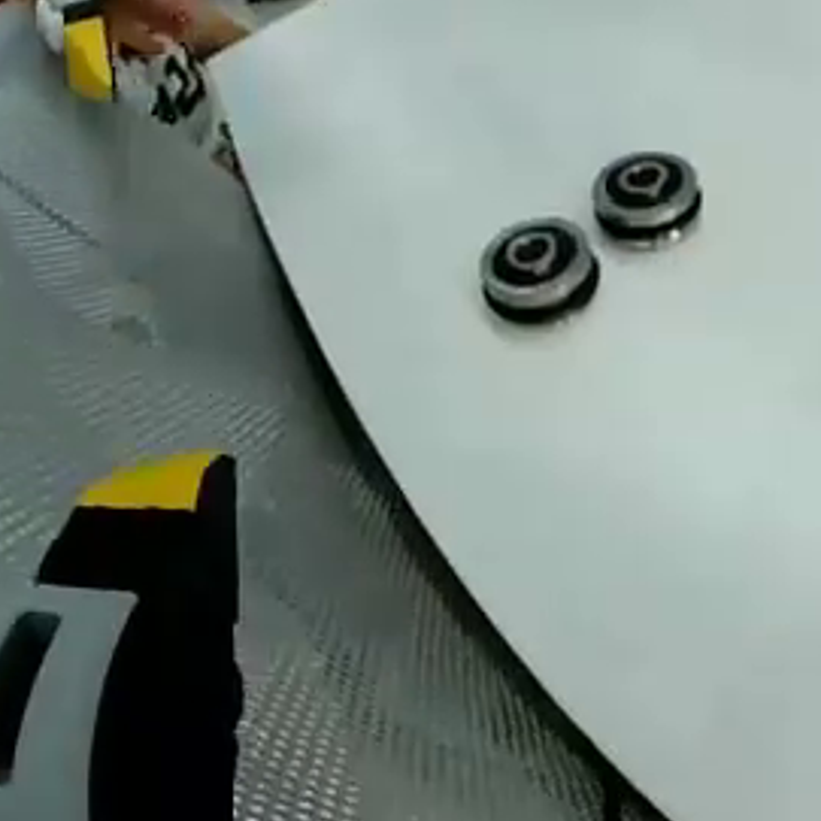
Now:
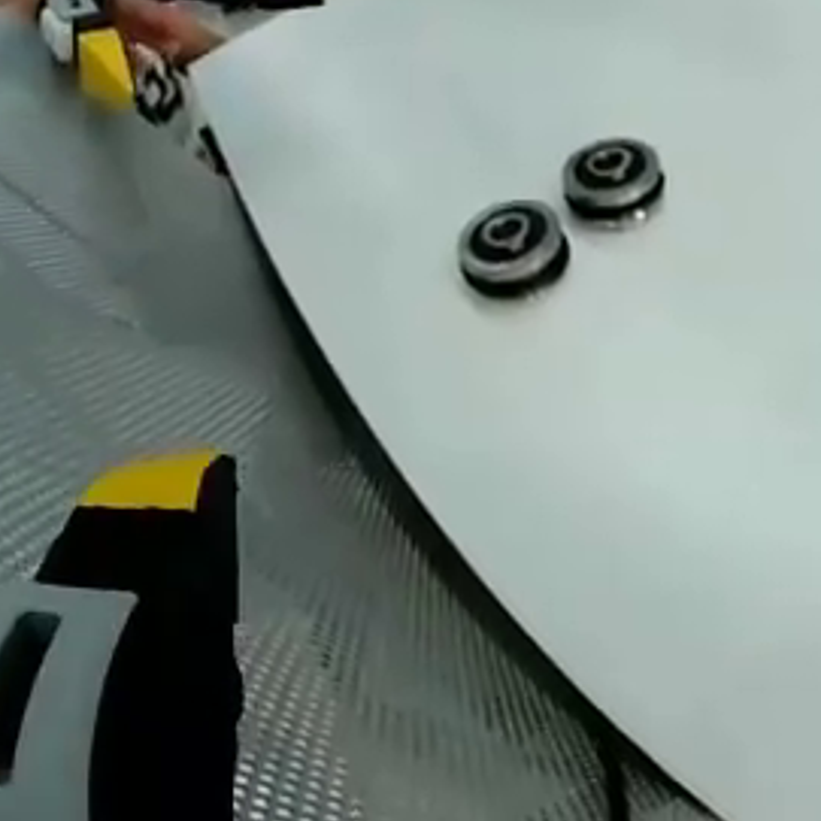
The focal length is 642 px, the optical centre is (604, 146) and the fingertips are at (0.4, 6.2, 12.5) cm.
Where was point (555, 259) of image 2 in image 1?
[584, 283]
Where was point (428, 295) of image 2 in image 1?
[448, 314]
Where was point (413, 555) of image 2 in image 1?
[418, 575]
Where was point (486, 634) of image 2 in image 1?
[487, 663]
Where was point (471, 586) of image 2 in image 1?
[472, 614]
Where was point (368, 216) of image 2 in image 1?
[388, 221]
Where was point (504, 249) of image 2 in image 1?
[529, 273]
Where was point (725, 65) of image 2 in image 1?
[758, 70]
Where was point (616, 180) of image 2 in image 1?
[651, 198]
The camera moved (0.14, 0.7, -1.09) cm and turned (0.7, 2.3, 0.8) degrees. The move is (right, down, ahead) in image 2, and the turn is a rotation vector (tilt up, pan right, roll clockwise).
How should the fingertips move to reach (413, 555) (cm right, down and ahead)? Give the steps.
Match in image 1: (418, 575)
Lens distortion: too large to triangulate
Estimated depth ≈ 16.5 cm
Right of the camera ≈ -6.0 cm
Down from the camera ≈ 12.8 cm
From the fingertips = (right, down, depth) - fingertips = (-6.0, 12.8, 16.5) - (0.4, 6.2, 12.5) = (-6.4, 6.6, 4.0) cm
Between the fingers? no
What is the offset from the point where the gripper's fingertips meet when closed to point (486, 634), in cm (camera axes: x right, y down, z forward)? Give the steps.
Match in image 1: (487, 663)
Lens distortion: too large to triangulate
Estimated depth ≈ 14.2 cm
Right of the camera ≈ -3.4 cm
Down from the camera ≈ 13.9 cm
From the fingertips = (right, down, depth) - fingertips = (-3.4, 13.9, 14.2) - (0.4, 6.2, 12.5) = (-3.8, 7.7, 1.7) cm
Between the fingers? no
